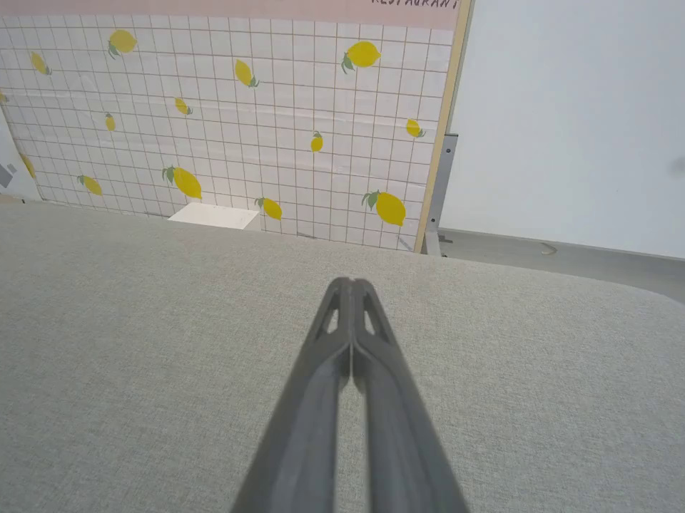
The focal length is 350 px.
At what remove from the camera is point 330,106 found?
2.741ft

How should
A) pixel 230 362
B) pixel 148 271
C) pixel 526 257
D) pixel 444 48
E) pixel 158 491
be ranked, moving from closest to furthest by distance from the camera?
pixel 158 491 → pixel 230 362 → pixel 148 271 → pixel 444 48 → pixel 526 257

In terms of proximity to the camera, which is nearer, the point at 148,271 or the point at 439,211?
the point at 148,271

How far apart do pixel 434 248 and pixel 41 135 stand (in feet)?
3.978

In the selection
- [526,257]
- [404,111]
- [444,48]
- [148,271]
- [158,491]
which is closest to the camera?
[158,491]

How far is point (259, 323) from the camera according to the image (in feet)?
1.053

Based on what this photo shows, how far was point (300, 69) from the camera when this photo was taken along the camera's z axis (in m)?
0.805

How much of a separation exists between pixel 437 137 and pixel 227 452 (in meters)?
0.786

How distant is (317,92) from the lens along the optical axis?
0.825 m

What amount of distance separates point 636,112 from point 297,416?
1.192 m

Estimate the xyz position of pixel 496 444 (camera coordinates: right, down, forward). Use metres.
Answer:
(0.108, 0.131, 0.244)

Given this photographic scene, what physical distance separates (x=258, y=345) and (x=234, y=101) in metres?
0.760

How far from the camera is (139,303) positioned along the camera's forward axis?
1.092 ft

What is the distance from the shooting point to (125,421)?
23.7cm

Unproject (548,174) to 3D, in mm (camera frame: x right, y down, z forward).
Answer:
(593, -235, 1008)

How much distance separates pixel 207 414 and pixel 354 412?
4.09 inches

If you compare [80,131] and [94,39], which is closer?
[94,39]

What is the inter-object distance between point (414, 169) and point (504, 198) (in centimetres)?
36.6

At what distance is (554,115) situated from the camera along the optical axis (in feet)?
3.033

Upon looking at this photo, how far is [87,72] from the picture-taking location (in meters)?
0.893

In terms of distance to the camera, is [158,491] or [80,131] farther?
[80,131]

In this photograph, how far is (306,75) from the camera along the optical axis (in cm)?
80.9

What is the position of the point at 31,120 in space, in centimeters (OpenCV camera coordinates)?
(-92.3, -40.4, 100.2)
